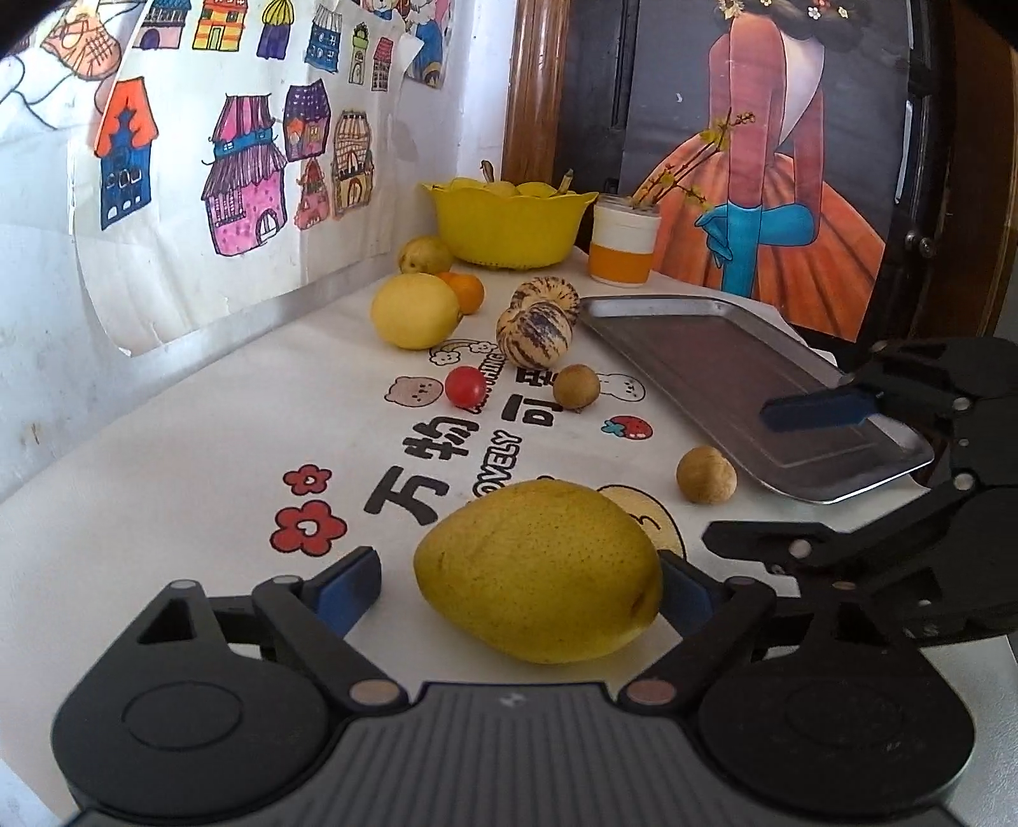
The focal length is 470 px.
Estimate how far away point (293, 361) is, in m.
0.279
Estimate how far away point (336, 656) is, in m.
0.066
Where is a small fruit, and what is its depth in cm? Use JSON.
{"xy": [705, 478], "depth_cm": 19.8}
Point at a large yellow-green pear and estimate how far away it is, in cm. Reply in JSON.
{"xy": [542, 570], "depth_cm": 11.3}
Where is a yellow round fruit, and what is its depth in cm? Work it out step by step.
Location: (415, 311)
Edges: (385, 340), (443, 282)
Span in pixels = √((443 − 385)² + (340 − 282)²) = 82 px
True span ≈ 5.5 cm
Depth = focal length × true span ÷ span in pixels = 470 × 5.5 ÷ 82 = 31.5 cm
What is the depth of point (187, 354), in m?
0.236
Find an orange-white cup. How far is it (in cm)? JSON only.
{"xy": [623, 236], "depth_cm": 49.4}
